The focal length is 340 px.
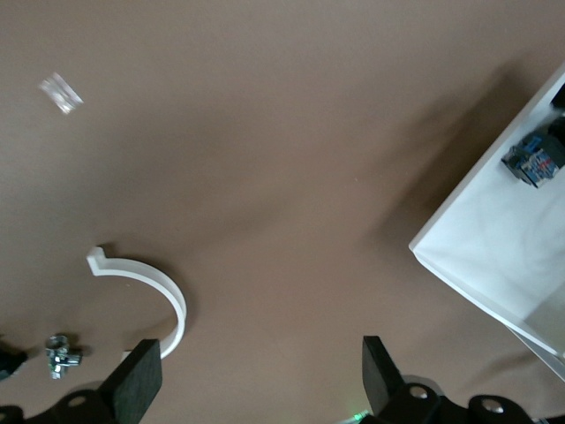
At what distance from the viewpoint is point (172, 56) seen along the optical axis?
1.058ft

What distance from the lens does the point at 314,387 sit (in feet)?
1.826

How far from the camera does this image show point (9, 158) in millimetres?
340

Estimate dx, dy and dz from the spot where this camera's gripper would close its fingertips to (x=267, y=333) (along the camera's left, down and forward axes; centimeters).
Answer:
(1.6, 10.7, 32.6)

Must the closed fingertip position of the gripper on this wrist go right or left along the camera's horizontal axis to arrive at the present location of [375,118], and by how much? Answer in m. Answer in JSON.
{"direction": "right", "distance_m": 0.110}

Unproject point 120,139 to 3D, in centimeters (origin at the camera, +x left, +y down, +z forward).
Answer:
(16.8, -7.8, 34.7)

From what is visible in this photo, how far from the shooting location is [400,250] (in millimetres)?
460

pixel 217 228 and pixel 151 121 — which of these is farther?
pixel 217 228

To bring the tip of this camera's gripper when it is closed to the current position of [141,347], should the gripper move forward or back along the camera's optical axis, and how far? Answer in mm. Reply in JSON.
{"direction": "back", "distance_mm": 25}

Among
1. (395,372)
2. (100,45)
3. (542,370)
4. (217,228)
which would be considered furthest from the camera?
(542,370)

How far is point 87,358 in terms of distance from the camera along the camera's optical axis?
0.465 metres

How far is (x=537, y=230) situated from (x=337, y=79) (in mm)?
337

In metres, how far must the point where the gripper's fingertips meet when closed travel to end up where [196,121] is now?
0.258

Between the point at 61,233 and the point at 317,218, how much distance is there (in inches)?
11.60

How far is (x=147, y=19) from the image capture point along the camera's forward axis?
0.307 metres

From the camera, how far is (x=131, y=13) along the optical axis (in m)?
0.303

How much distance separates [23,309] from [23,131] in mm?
226

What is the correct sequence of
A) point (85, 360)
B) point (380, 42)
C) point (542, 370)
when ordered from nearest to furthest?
point (380, 42) < point (85, 360) < point (542, 370)

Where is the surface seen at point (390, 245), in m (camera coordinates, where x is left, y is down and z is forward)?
(-0.140, 0.039, 0.454)

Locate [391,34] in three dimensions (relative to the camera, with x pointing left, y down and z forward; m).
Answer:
(-0.107, -0.182, 0.342)

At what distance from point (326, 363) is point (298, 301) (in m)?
0.138

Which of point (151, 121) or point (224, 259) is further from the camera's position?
point (224, 259)

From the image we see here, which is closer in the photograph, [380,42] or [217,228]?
[380,42]

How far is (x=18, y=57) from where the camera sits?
1.002ft

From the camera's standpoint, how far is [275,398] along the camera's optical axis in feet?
1.824

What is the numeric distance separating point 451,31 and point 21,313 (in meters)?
0.590

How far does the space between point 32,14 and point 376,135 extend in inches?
13.54
